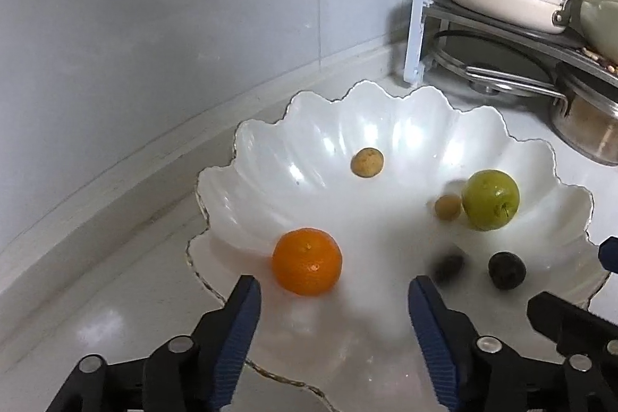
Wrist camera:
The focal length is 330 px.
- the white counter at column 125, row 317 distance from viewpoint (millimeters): 198
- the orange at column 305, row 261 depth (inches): 7.7
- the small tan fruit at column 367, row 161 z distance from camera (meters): 0.280
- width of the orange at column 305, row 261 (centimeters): 4.5
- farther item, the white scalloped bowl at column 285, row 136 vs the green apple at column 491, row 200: white scalloped bowl
